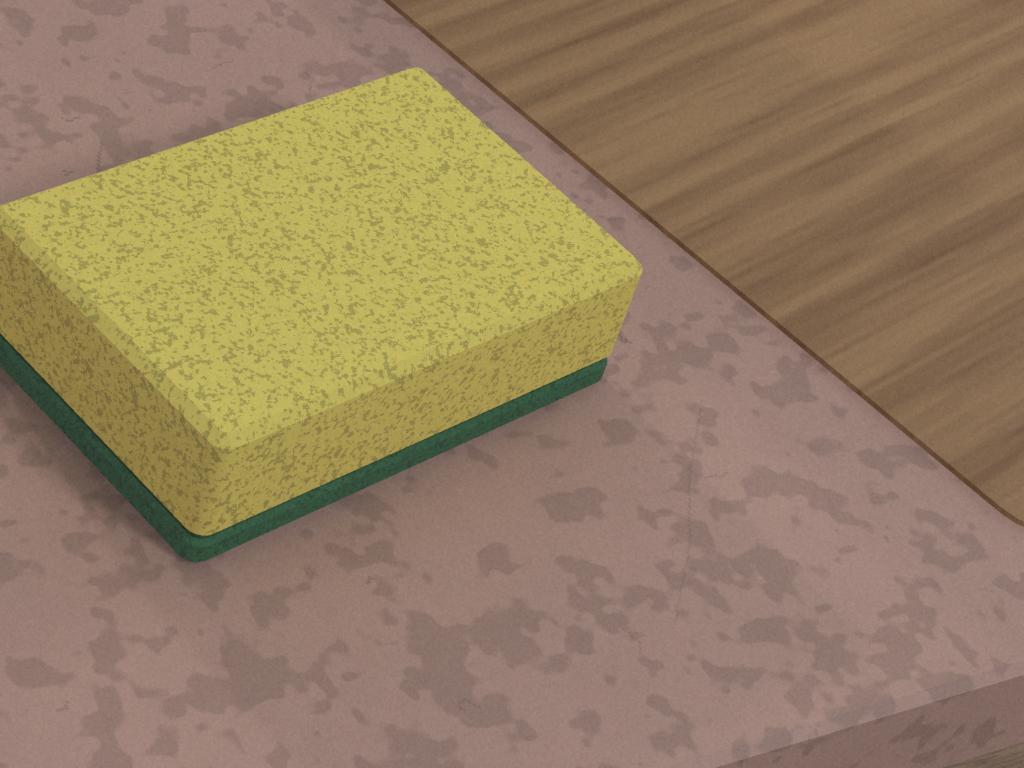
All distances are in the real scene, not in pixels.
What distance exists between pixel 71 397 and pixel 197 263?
0.03m

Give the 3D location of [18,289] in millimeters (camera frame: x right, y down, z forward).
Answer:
(-90, -17, 521)

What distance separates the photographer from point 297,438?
50.5 cm

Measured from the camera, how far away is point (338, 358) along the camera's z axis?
514 millimetres

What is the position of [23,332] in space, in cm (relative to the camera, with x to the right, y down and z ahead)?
(-9.0, -0.9, 52.4)

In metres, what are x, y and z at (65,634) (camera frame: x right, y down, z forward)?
(-0.077, 0.043, 0.491)

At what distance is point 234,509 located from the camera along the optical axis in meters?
0.51

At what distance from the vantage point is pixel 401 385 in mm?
519

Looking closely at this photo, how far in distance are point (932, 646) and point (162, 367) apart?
0.16m

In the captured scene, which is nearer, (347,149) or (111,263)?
(111,263)

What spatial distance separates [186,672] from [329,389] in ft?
0.18

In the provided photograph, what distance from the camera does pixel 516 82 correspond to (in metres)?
0.64

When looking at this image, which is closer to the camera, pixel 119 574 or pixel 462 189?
pixel 119 574

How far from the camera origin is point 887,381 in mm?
600

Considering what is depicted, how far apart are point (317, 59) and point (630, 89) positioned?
0.07 meters

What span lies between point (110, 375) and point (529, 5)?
19.8 centimetres

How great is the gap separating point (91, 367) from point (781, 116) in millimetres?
213

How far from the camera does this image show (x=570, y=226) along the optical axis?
56.0cm

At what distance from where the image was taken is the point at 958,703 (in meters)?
0.54

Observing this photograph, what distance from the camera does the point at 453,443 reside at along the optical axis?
0.55 metres
